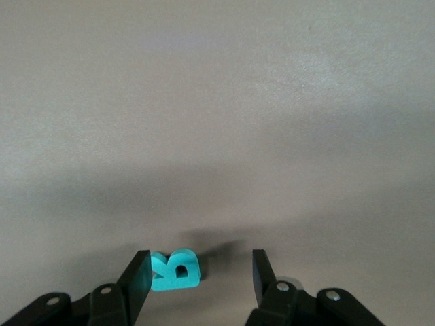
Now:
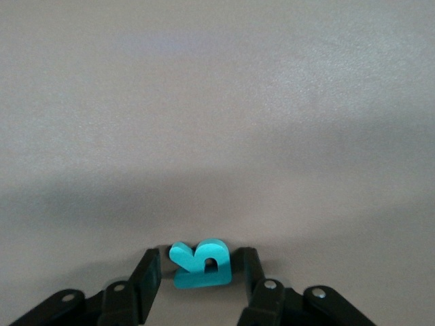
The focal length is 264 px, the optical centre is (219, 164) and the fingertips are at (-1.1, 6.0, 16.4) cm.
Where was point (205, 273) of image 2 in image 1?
[177, 278]
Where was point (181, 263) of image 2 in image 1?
[157, 270]
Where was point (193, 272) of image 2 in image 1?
[167, 277]
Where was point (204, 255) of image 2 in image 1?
[175, 263]
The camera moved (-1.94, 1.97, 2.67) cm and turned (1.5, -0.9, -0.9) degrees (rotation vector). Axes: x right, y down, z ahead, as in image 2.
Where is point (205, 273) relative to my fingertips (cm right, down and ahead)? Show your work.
In image 1: (177, 278)
Lens distortion: small
Corrected for the turn = (177, 278) rotated by (-1.5, 0.9, 0.9) degrees = (179, 285)
Parallax in x = 179 - 205 = -26 px
Pixels from centre = 179 - 219 = -40 px
Depth = (focal length × move right - pixels from centre × move ahead) / parallax = (264 × (-1.94) - (-40) × 2.67) / (-26) = (-512.16 - (-106.8)) / (-26) = -405.36 / (-26) = 15.6 cm
Right of the camera = (x - centre x) × depth / focal length = (205 - 219) × 15.6 / 264 = -0.8 cm
Down from the camera = (y - centre y) × depth / focal length = (273 - 164) × 15.6 / 264 = 6.4 cm
Offset = (right, down, depth) - fingertips = (-0.8, 6.4, 15.6) - (-1.1, 6.0, 16.4) = (0.3, 0.4, -0.8) cm
Would the fingertips close on that exact spot? yes
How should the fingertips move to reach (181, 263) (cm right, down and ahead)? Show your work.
In image 1: (157, 270)
Lens distortion: small
Corrected for the turn = (157, 270) rotated by (-1.5, 0.9, 0.9) degrees = (159, 277)
Parallax in x = 159 - 181 = -22 px
Pixels from centre = 159 - 219 = -60 px
Depth = (focal length × move right - pixels from centre × move ahead) / parallax = (264 × (-1.94) - (-60) × 2.67) / (-22) = (-512.16 - (-160.2)) / (-22) = -351.96 / (-22) = 16.0 cm
Right of the camera = (x - centre x) × depth / focal length = (181 - 219) × 16.0 / 264 = -2.3 cm
Down from the camera = (y - centre y) × depth / focal length = (263 - 164) × 16.0 / 264 = 6.0 cm
Offset = (right, down, depth) - fingertips = (-2.3, 6.0, 16.0) - (-1.1, 6.0, 16.4) = (-1.2, 0.0, -0.4) cm
Would the fingertips close on that exact spot? yes
